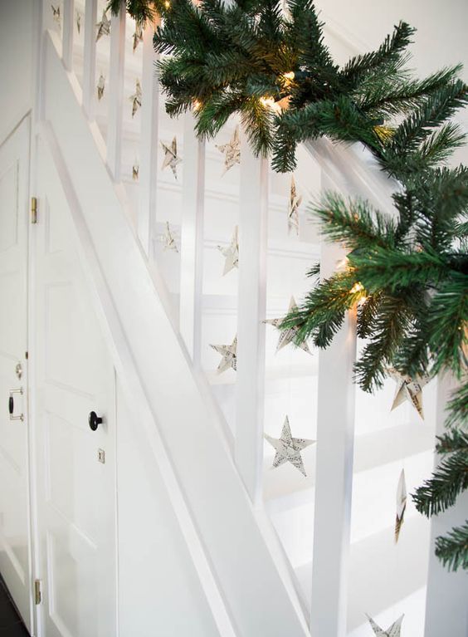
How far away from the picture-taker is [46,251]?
1551 mm

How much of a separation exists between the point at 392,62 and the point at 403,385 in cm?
41

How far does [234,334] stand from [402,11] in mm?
1230

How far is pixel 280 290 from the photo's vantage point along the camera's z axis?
1.39 meters

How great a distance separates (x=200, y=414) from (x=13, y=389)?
1349mm

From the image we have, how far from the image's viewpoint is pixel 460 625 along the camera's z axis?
48 cm

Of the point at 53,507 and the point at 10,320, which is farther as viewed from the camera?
the point at 10,320

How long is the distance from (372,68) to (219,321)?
64 centimetres

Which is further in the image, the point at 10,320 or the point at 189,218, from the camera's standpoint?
the point at 10,320

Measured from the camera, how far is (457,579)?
480 millimetres

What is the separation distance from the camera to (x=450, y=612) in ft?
1.58

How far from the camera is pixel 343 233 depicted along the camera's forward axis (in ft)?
1.24

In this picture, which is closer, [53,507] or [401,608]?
[401,608]

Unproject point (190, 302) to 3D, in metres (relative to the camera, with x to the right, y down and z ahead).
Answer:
(-0.09, -0.03, 0.88)

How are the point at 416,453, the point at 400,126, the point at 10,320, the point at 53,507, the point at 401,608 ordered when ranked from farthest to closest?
the point at 10,320
the point at 53,507
the point at 416,453
the point at 401,608
the point at 400,126

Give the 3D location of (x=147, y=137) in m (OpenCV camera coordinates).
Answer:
(-0.20, -0.42, 1.02)

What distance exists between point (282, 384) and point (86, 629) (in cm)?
100

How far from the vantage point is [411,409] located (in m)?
0.87

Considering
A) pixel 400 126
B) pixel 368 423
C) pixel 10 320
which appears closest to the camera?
pixel 400 126

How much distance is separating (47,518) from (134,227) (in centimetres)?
115

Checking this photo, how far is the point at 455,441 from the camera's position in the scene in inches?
15.4

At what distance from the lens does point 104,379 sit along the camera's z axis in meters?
1.20

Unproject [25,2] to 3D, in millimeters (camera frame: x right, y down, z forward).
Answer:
(-798, -1209, 1692)
